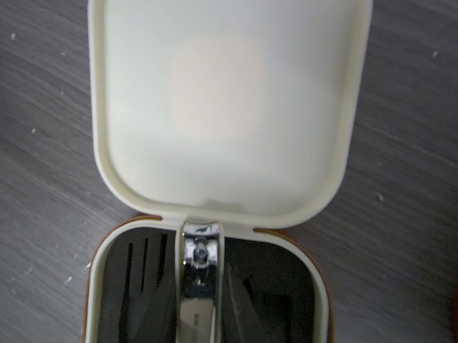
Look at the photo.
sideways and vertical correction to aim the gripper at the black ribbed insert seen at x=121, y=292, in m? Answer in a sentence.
The alignment correction needed for the black ribbed insert seen at x=121, y=292 in the tool frame is 0.045 meters to the left and 0.025 meters down.

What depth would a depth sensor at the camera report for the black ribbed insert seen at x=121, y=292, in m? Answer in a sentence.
In this image, the depth of the black ribbed insert seen at x=121, y=292 is roughly 0.115 meters.

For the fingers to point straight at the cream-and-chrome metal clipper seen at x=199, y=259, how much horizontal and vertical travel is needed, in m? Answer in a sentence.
Getting the TCP in line with the cream-and-chrome metal clipper seen at x=199, y=259 takes 0.003 meters to the left and 0.021 meters up.

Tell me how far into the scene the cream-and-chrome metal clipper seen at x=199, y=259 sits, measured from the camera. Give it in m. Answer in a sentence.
The cream-and-chrome metal clipper seen at x=199, y=259 appears at a camera distance of 0.077 meters.

